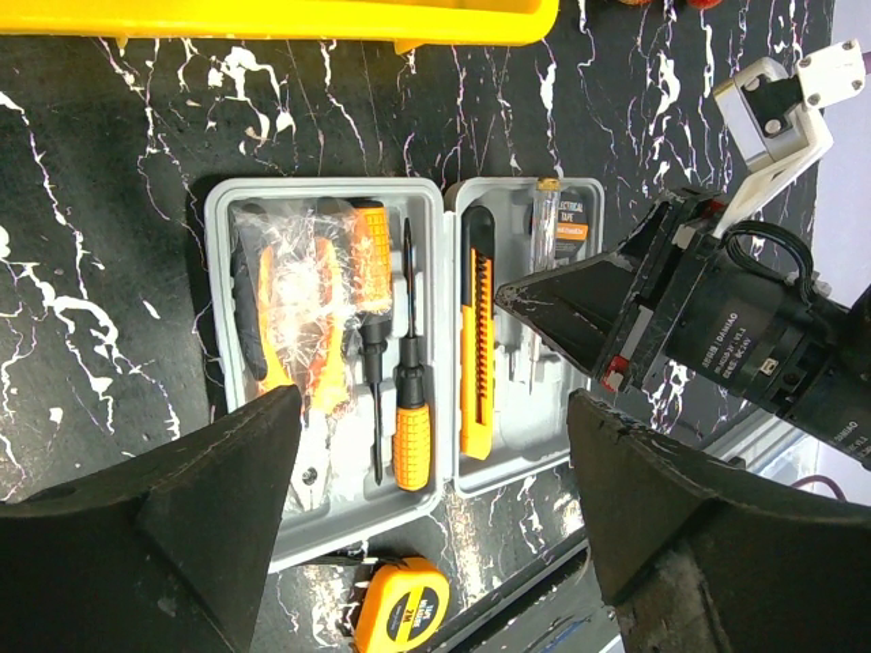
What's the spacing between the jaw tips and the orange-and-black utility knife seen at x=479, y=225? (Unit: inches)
6.9 inches

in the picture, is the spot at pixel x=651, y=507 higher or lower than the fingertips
lower

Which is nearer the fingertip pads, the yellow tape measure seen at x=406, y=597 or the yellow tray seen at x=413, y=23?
the yellow tray

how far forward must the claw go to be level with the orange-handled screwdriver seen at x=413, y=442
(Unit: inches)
2.7 inches

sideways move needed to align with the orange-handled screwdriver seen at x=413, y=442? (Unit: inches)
left: 0.5 inches

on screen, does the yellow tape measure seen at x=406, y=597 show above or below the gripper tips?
below

